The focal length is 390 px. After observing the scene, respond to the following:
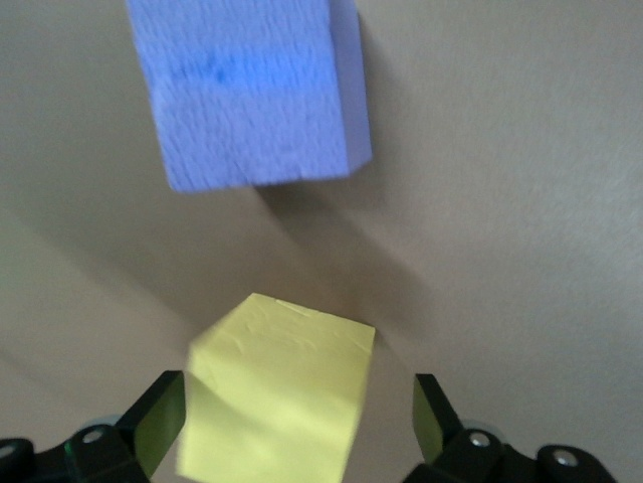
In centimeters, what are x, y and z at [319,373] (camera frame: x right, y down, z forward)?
(-0.2, 4.8, 14.5)

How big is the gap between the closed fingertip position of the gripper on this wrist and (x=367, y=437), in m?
0.067

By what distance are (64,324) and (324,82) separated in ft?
0.719

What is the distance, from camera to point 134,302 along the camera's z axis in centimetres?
21.4

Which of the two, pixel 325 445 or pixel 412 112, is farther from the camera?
pixel 412 112

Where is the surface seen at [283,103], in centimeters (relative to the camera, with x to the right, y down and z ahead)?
(-1.1, -3.9, 10.6)

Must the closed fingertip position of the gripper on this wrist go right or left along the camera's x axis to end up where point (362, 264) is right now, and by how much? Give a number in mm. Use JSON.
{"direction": "right", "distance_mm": 28}

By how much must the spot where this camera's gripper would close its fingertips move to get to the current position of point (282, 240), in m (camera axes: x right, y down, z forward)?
(-0.009, -0.065, 0.020)

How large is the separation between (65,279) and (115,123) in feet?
0.317

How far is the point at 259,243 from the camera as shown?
0.187 m

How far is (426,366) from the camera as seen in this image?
18.8 centimetres

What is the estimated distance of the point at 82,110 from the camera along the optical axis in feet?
0.611

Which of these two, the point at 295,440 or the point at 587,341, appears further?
the point at 587,341

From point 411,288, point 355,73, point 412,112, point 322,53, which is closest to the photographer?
point 322,53

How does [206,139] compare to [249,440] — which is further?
[249,440]

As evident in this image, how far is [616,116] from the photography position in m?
0.142

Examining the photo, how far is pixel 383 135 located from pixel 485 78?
43 millimetres

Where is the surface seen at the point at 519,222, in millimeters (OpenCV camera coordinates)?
(81, -9, 160)

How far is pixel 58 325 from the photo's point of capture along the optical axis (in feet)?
0.757

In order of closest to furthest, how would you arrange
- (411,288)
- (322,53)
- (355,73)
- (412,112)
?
(322,53) → (355,73) → (412,112) → (411,288)

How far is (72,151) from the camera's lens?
19.4 centimetres

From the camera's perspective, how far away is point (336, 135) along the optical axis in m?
0.106

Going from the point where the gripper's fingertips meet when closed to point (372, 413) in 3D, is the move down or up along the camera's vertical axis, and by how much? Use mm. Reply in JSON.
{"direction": "down", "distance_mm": 25}

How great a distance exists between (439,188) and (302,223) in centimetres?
6.2

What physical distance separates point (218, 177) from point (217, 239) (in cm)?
8.0

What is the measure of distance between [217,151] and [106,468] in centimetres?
8.4

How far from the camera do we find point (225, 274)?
0.644 ft
